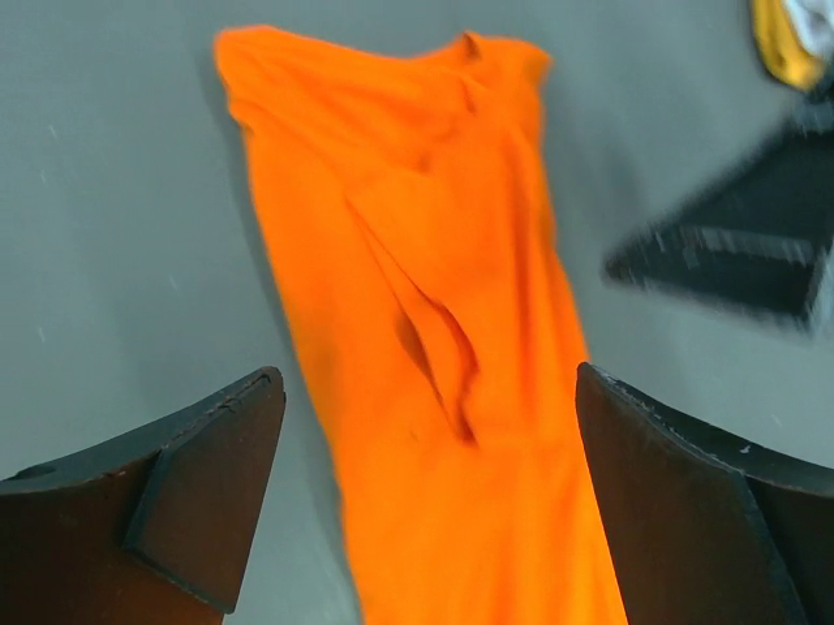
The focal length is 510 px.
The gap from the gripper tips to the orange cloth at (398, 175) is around 5 inches.
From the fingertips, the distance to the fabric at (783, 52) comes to 16 inches.
